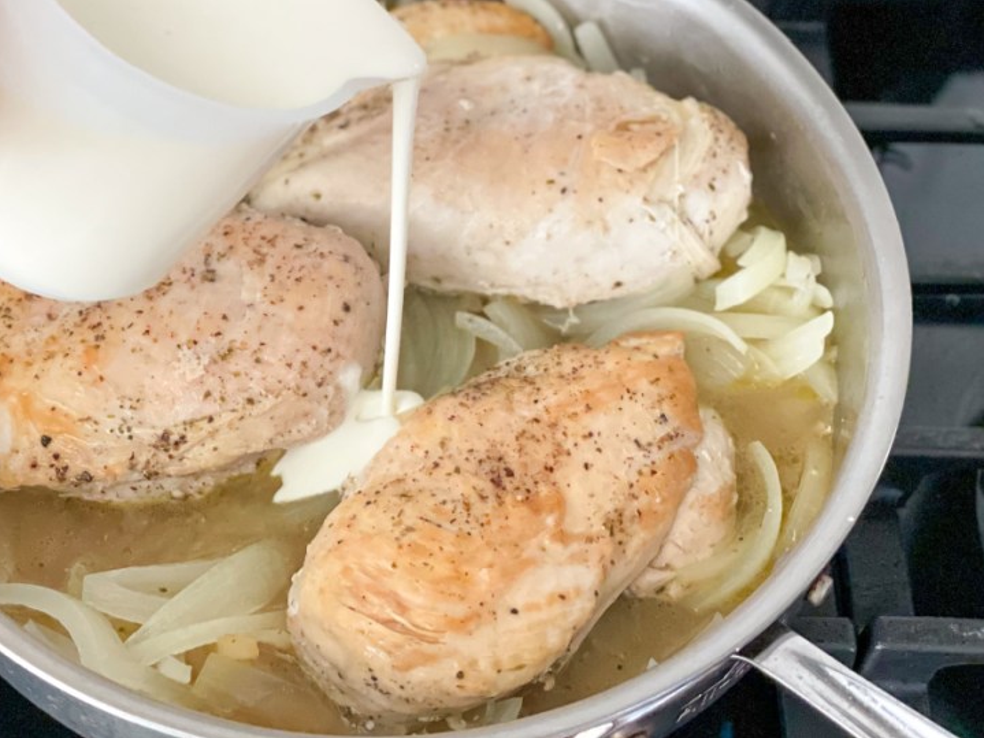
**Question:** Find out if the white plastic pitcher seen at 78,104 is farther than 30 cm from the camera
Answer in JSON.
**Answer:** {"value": true}

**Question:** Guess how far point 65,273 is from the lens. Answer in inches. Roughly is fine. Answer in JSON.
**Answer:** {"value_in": 20}

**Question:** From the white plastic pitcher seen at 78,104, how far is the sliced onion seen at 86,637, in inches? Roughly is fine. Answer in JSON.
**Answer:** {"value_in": 6}

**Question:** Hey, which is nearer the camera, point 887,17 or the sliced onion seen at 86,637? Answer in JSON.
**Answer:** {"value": "sliced onion seen at 86,637"}

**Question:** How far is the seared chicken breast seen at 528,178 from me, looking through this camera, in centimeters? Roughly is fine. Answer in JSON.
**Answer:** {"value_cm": 59}

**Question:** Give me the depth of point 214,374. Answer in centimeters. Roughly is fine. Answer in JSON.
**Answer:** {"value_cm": 55}

